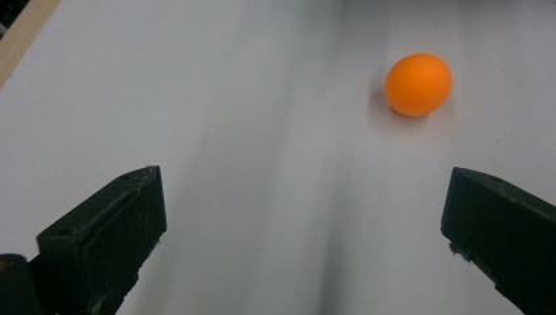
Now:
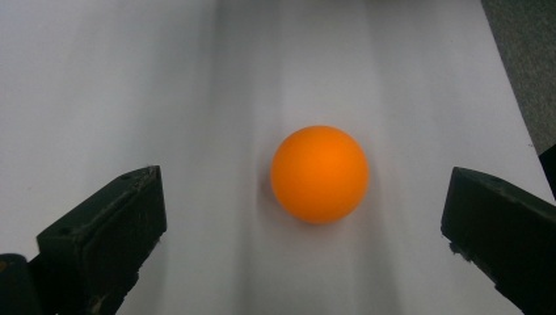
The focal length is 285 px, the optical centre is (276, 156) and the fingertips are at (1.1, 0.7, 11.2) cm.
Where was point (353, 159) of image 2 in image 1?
[440, 73]
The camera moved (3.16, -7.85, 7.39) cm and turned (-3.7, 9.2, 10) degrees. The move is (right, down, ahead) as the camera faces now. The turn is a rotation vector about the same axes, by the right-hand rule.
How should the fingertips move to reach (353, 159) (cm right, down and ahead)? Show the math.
In image 1: (440, 73)
Lens distortion: small
Corrected for the turn = (440, 73) rotated by (3.7, -9.2, -10) degrees = (370, 37)
Disparity in y = 37 - 159 = -122 px
Pixels from centre = 37 - 156 = -119 px
Depth = (focal length × move down - pixels from centre × move ahead) / disparity = (285 × (-7.85) - (-119) × 7.39) / (-122) = (-2237.25 - (-879.41)) / (-122) = -1357.84 / (-122) = 11.1 cm
Right of the camera = (x - centre x) × depth / focal length = (353 - 276) × 11.1 / 285 = 3.0 cm
Down from the camera = (y - centre y) × depth / focal length = (159 - 156) × 11.1 / 285 = 0.1 cm
From the fingertips = (right, down, depth) - fingertips = (3.0, 0.1, 11.1) - (1.1, 0.7, 11.2) = (1.9, -0.6, -0.1) cm
Would closing now pinch that exact spot? yes
